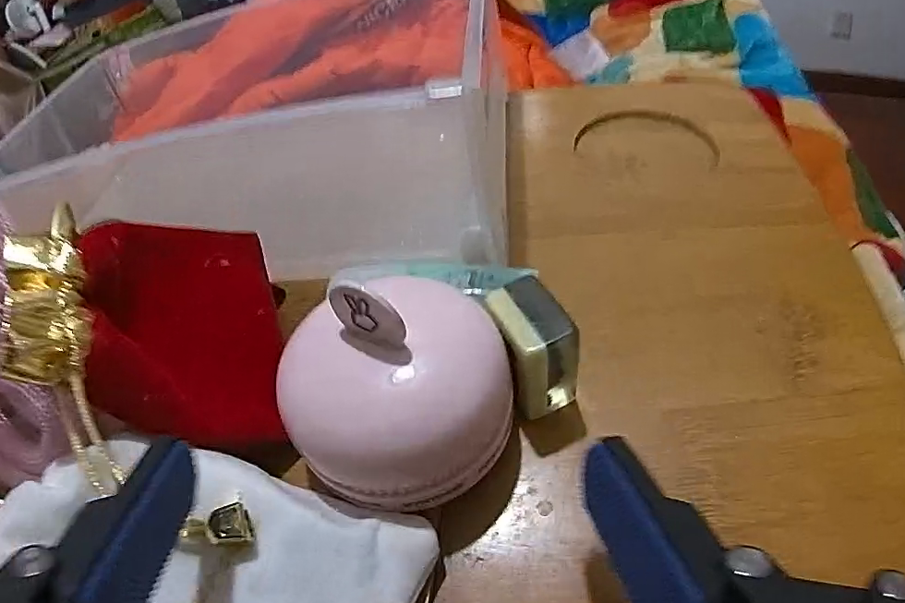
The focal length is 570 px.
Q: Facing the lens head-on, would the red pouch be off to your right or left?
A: right
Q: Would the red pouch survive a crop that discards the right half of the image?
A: yes
